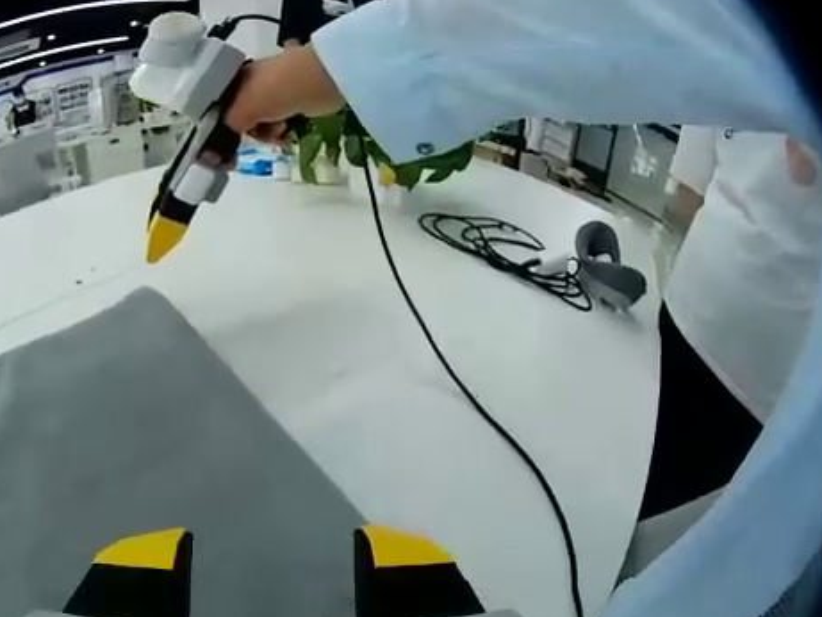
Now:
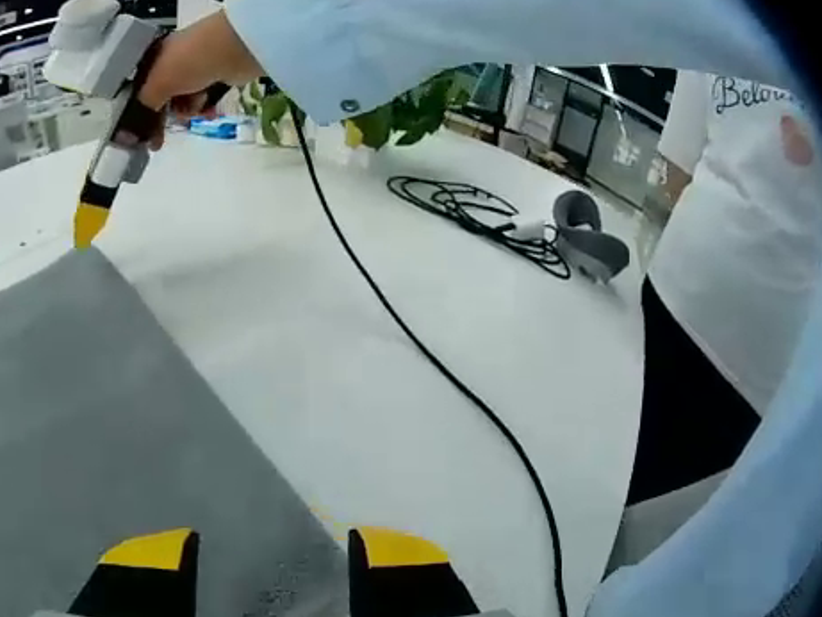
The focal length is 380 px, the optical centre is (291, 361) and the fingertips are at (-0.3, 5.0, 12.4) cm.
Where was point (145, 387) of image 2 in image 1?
[220, 427]
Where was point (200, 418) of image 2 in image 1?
[272, 454]
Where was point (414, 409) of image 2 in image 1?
[452, 442]
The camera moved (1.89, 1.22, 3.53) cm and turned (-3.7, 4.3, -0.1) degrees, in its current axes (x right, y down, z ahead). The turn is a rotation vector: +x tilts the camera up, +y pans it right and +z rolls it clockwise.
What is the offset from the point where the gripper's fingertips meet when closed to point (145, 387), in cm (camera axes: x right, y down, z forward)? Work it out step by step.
Match in image 1: (220, 427)
Lens distortion: too large to triangulate
Estimated depth ≈ 22.0 cm
Right of the camera ≈ -8.9 cm
Down from the camera ≈ 1.6 cm
Offset = (right, down, depth) − fingertips = (-8.9, 1.6, 22.0) − (-0.3, 5.0, 12.4) = (-8.6, -3.4, 9.6) cm
Would closing now pinch that exact spot? no
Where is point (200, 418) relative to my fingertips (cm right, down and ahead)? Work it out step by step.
Match in image 1: (272, 454)
Lens distortion: small
Corrected for the turn = (272, 454) rotated by (3.7, -4.3, 0.1) degrees = (244, 429)
Disparity in x = 244 − 200 = 44 px
Pixels from centre = 244 − 291 = -47 px
Depth = (focal length × move right − pixels from centre × move ahead) ÷ disparity = (380 × 1.89 − (-47) × 3.53) ÷ 44 = (718.2 − (-165.91)) ÷ 44 = 884.11 ÷ 44 = 20.1 cm
Right of the camera = (x − centre x) × depth ÷ focal length = (200 − 291) × 20.1 ÷ 380 = -4.8 cm
Down from the camera = (y − centre y) × depth ÷ focal length = (418 − 361) × 20.1 ÷ 380 = 3.0 cm
Offset = (right, down, depth) − fingertips = (-4.8, 3.0, 20.1) − (-0.3, 5.0, 12.4) = (-4.5, -2.0, 7.7) cm
Would closing now pinch that exact spot? no
